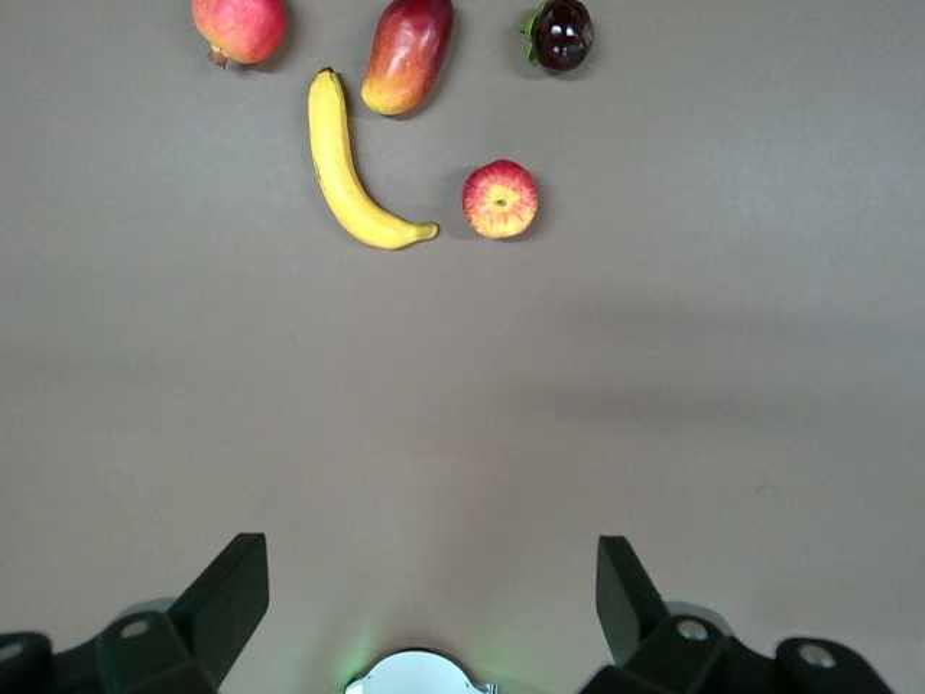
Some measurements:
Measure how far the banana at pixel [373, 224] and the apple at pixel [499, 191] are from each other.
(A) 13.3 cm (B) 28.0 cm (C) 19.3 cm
(A) 13.3 cm
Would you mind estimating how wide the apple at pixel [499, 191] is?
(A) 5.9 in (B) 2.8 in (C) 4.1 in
(B) 2.8 in
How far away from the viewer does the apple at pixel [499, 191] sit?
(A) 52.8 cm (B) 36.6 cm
(A) 52.8 cm
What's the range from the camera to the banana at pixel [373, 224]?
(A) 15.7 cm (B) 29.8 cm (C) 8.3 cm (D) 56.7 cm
(D) 56.7 cm
